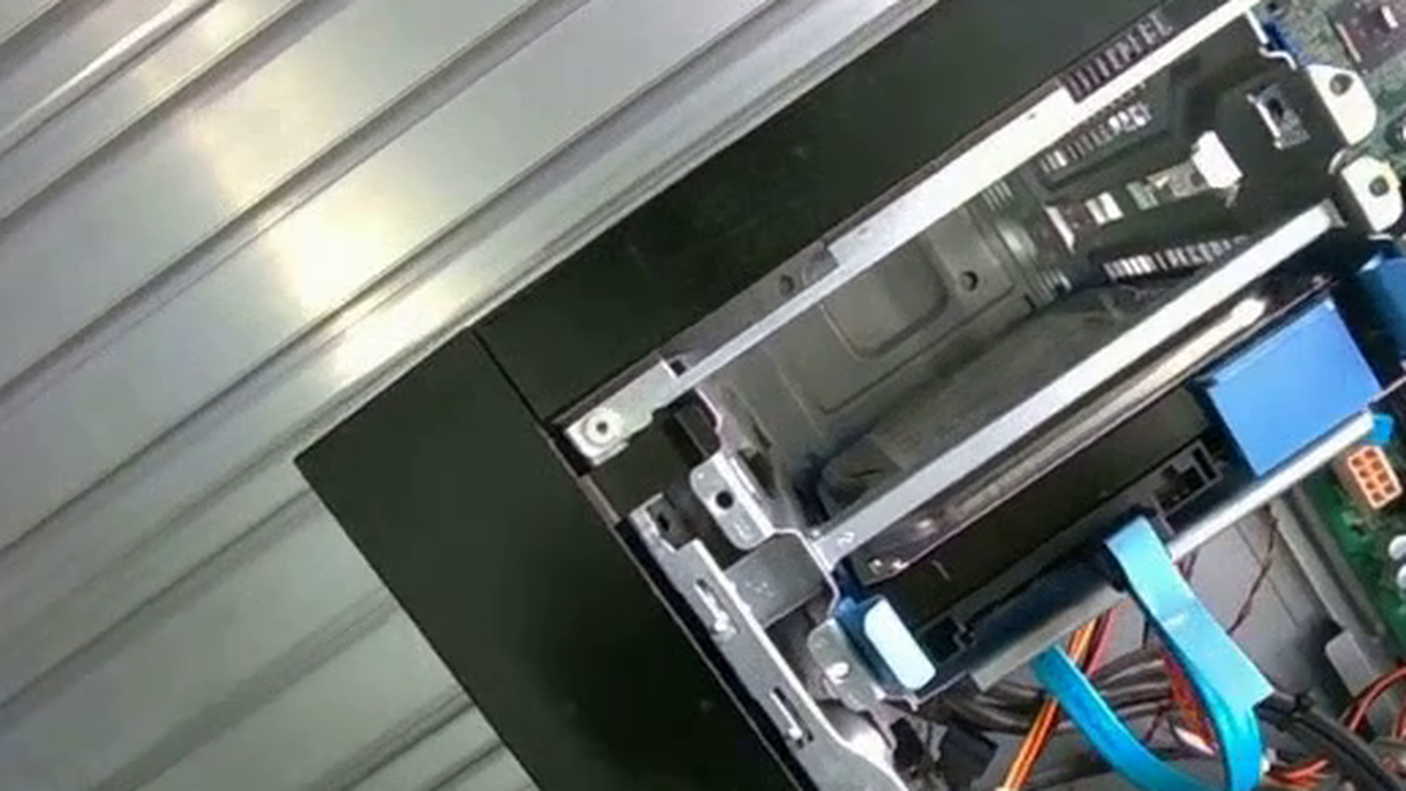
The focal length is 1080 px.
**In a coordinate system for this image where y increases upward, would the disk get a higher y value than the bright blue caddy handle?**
No

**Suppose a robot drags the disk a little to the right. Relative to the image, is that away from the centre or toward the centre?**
Away from the centre

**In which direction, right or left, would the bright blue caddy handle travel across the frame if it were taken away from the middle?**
Right

